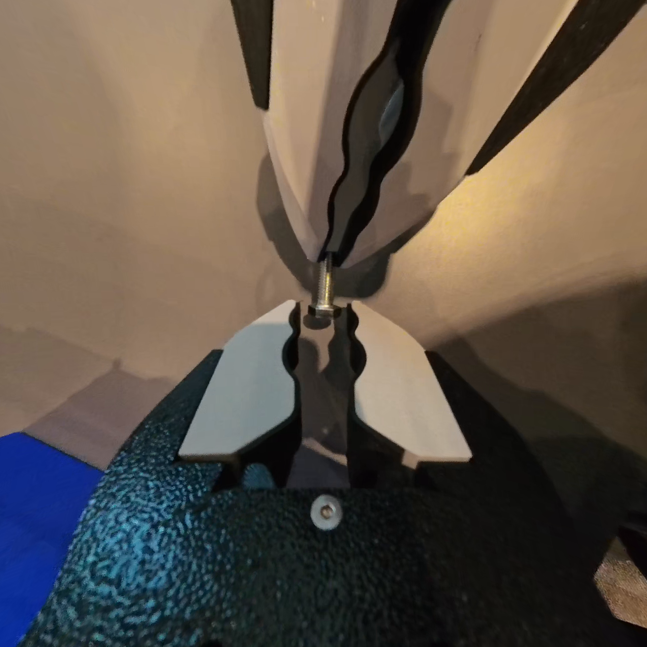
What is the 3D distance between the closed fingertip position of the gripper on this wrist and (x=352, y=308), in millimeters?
29

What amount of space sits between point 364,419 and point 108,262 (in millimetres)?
192

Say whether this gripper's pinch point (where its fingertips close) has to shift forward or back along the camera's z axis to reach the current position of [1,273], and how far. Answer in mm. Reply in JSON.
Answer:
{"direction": "forward", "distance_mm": 42}

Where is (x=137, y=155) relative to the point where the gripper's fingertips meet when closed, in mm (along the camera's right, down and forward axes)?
(-111, -91, 18)

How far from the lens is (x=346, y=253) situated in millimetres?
113

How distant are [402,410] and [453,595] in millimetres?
37

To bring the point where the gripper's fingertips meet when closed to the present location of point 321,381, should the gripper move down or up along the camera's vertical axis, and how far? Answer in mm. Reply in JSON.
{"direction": "down", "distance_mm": 44}

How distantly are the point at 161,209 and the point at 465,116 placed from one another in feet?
0.538

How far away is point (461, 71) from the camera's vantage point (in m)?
0.067

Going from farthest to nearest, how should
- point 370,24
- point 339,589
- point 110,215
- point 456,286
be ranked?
1. point 110,215
2. point 456,286
3. point 370,24
4. point 339,589

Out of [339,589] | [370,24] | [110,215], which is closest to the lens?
[339,589]

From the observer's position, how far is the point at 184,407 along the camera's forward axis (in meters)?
0.074

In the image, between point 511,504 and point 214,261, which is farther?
point 214,261

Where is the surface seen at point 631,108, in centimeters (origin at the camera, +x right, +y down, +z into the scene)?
(14.2, -10.0, 12.6)

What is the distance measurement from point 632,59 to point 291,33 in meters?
0.168

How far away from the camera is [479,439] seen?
0.218 feet

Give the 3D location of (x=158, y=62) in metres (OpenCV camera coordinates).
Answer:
(-0.093, -0.147, 0.153)

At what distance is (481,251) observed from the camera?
143 mm

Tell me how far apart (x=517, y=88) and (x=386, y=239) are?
0.052 metres

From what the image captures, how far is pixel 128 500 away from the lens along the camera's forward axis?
54 millimetres

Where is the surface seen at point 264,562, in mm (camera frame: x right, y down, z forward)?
(-9, 38, 43)

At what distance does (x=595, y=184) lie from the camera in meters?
0.131

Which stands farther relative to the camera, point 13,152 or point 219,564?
point 13,152

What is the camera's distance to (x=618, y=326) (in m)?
0.138

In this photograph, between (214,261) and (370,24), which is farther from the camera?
(214,261)

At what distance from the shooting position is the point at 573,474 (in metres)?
0.150

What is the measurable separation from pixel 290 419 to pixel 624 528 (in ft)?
0.731
